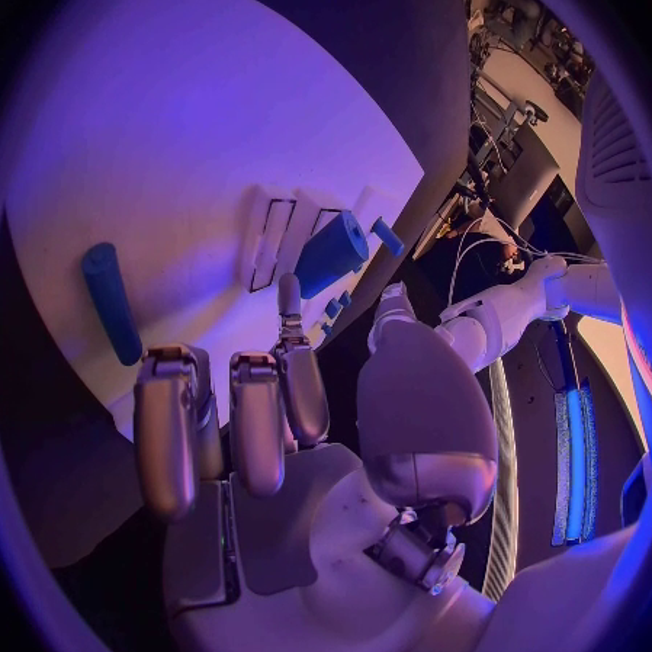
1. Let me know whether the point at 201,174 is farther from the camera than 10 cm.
no
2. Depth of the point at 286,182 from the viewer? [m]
0.100 m
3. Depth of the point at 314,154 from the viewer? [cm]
9.9 cm
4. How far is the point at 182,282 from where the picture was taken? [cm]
8.8 cm
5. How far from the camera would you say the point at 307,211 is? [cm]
10.8 cm
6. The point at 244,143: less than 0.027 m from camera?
no
